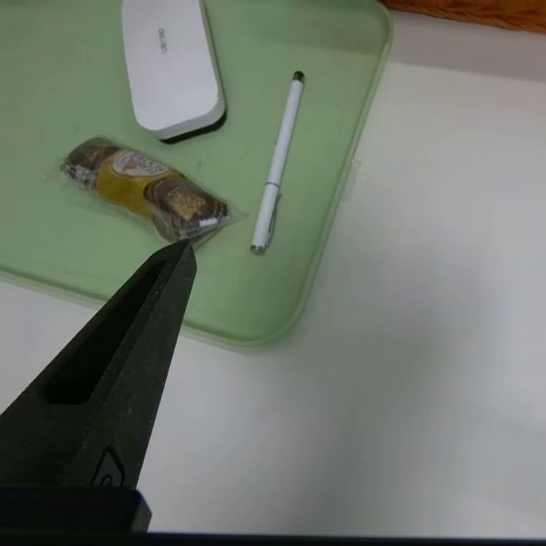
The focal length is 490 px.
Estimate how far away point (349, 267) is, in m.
0.306
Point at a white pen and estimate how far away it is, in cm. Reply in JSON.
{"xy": [270, 198], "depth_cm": 31.9}
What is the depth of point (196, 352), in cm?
30.4
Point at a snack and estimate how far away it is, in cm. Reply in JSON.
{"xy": [135, 183], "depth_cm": 30.3}
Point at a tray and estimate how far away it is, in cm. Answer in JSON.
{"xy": [17, 92], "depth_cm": 39.5}
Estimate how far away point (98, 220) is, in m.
0.344
